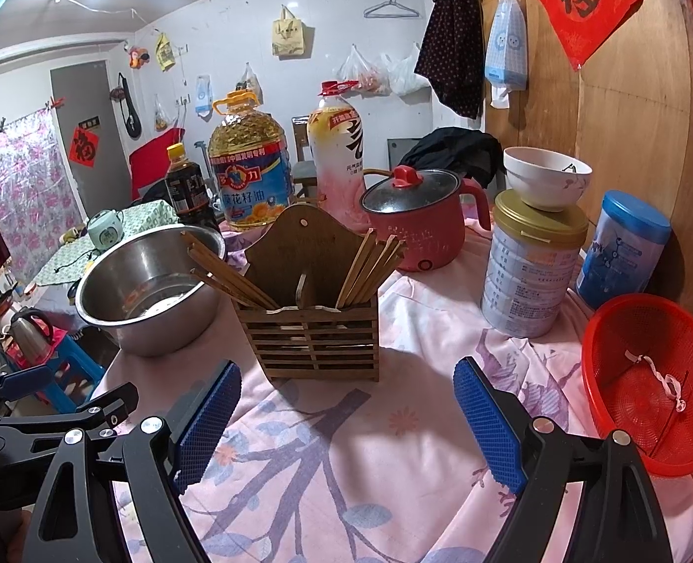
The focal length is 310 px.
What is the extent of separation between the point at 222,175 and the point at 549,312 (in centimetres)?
62.0

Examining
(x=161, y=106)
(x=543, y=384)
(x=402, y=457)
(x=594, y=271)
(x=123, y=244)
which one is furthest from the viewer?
(x=161, y=106)

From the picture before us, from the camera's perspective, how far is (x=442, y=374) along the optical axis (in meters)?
0.347

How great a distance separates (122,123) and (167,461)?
11.315ft

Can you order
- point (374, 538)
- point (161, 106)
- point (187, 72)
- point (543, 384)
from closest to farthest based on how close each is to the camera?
1. point (374, 538)
2. point (543, 384)
3. point (187, 72)
4. point (161, 106)

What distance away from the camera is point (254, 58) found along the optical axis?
1.939 metres

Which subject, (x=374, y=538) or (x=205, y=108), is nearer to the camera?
(x=374, y=538)

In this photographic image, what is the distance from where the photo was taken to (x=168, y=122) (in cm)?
225.7

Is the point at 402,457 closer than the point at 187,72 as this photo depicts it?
Yes

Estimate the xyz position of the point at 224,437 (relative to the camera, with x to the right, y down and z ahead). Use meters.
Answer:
(-0.141, 0.179, 0.298)

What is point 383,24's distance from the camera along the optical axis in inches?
68.14

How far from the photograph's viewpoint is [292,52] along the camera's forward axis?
73.39 inches

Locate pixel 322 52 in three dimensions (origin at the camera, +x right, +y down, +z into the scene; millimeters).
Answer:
(-195, -1809, 1914)

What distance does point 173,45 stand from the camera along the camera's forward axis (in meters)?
1.796

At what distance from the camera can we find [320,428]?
0.307m

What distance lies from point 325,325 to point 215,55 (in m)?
2.784

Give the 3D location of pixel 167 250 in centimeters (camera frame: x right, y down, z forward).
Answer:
(-34.5, -6.0, 51.2)

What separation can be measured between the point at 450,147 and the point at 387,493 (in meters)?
0.993

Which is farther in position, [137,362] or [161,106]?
[161,106]

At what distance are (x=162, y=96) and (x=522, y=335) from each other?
320.1 centimetres

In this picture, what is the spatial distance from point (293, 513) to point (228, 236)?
0.558 m

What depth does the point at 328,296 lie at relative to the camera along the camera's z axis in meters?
0.337

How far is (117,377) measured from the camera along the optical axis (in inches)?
14.17
